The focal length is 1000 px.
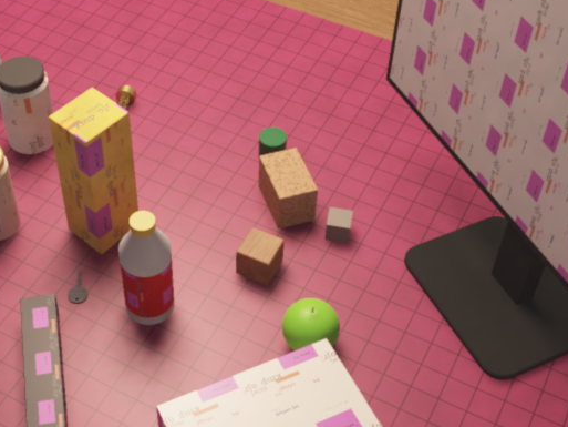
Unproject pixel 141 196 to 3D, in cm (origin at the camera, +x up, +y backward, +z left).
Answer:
(2.3, -140.4, 20.2)

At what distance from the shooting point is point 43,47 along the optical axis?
5.271 feet

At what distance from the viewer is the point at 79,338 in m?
1.244

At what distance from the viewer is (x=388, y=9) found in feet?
9.277

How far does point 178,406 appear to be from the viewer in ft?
3.689

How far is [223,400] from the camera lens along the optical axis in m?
1.132

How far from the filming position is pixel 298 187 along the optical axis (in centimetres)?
134.3

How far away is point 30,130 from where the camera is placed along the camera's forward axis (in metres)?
1.405

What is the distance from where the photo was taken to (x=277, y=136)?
56.59 inches

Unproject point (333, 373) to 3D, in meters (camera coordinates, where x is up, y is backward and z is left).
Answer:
(-0.183, -1.164, -0.057)

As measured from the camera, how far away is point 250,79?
5.168 feet
